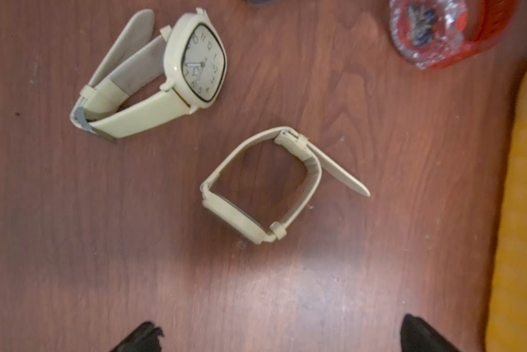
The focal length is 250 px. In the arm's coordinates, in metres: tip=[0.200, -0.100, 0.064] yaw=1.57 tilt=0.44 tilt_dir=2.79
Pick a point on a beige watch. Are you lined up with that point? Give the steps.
Beige watch: pixel (187, 53)
Going straight down, the gripper lands at: (270, 265)
Gap right in the image: about -0.037 m
Gap up in the image: about 0.099 m
Image right, in the arm's axes = (cos(yaw), sin(yaw)) = (cos(1.57), sin(1.57)) = (0.001, 1.000)
Image up, in the arm's axes = (-sin(yaw), cos(yaw)) = (-1.000, 0.001)
Move = gap right * image right + gap up * image up = -0.037 * (0.001, 1.000) + 0.099 * (-1.000, 0.001) = (-0.099, -0.037) m
Target = tip + move = (0.200, -0.100) + (-0.099, -0.037) = (0.101, -0.137) m
Distance to move = sqrt((-0.099)^2 + (-0.037)^2) = 0.106 m
Lined up (within 0.02 m)? 0.106 >= 0.02, so no
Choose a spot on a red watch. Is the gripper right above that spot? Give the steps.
Red watch: pixel (429, 11)
Going straight down, the gripper lands at: (270, 265)
Gap right in the image: about 0.074 m
Gap up in the image: about 0.123 m
Image right, in the arm's axes = (cos(yaw), sin(yaw)) = (cos(1.57), sin(1.57)) = (0.001, 1.000)
Image up, in the arm's axes = (-sin(yaw), cos(yaw)) = (-1.000, 0.001)
Move = gap right * image right + gap up * image up = 0.074 * (0.001, 1.000) + 0.123 * (-1.000, 0.001) = (-0.123, 0.074) m
Target = tip + move = (0.200, -0.100) + (-0.123, 0.074) = (0.077, -0.026) m
Distance to move = sqrt((-0.123)^2 + 0.074^2) = 0.144 m
Lined up (within 0.02 m)? 0.144 >= 0.02, so no
